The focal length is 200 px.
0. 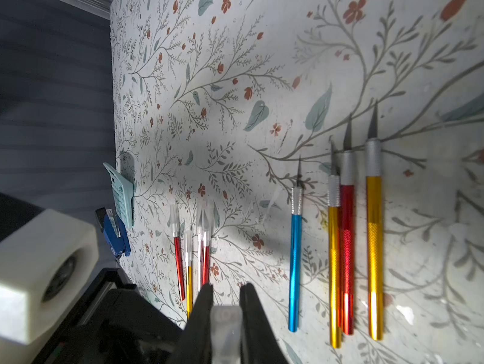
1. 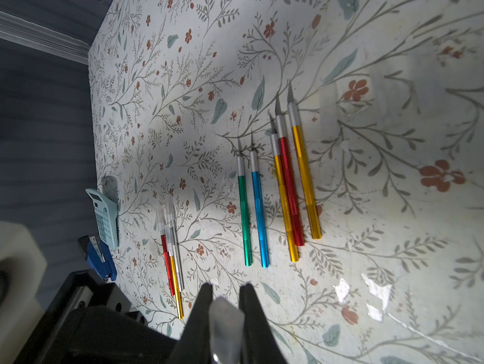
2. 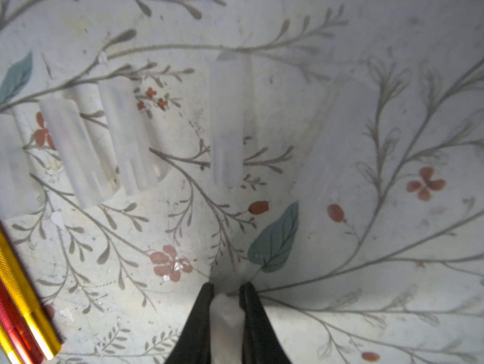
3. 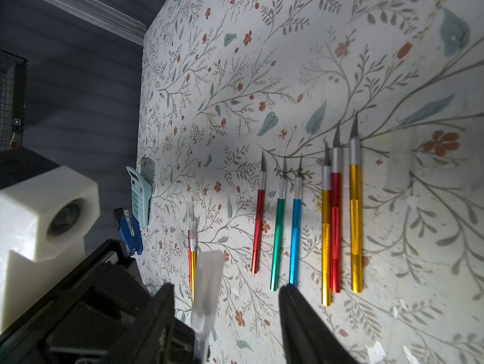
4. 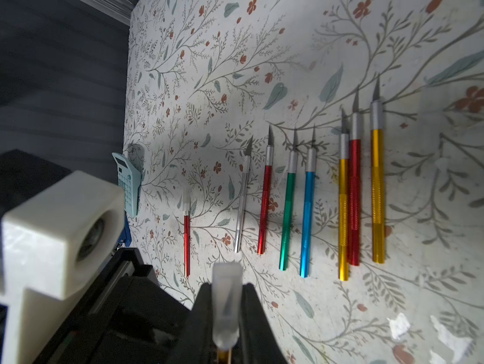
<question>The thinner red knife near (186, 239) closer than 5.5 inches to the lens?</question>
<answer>No</answer>
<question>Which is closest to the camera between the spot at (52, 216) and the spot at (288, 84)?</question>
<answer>The spot at (52, 216)</answer>
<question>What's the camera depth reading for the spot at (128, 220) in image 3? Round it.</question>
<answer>24 inches</answer>
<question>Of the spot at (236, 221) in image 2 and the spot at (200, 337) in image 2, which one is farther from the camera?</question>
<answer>The spot at (236, 221) in image 2</answer>
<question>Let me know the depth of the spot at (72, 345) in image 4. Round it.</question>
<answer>4 inches</answer>
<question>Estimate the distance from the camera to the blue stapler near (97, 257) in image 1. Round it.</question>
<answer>21 inches</answer>
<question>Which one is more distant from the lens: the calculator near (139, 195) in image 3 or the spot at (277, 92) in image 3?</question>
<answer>The calculator near (139, 195) in image 3</answer>
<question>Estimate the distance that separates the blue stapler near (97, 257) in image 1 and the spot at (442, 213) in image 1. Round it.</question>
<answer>27 inches</answer>
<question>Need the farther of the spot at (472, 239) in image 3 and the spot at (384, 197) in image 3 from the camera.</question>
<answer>The spot at (384, 197) in image 3</answer>
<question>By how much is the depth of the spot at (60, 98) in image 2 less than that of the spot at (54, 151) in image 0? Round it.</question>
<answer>18 inches</answer>
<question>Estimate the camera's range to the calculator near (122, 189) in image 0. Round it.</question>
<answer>18 inches</answer>
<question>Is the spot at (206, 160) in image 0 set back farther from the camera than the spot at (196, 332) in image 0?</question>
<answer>Yes</answer>
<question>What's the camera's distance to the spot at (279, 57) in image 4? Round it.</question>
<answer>9 inches</answer>
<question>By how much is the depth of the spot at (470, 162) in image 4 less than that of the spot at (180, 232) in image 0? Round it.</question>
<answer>7 inches</answer>
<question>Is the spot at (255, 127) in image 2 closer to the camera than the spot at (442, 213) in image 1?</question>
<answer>Yes</answer>
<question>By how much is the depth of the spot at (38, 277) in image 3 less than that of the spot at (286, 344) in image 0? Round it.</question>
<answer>3 inches</answer>
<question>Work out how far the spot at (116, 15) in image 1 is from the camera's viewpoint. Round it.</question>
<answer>18 inches</answer>
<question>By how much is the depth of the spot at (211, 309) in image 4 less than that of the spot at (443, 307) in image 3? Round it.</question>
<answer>2 inches</answer>
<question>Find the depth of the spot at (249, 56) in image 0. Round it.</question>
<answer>8 inches</answer>
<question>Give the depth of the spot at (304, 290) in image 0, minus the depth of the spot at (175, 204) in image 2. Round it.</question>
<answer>3 inches</answer>
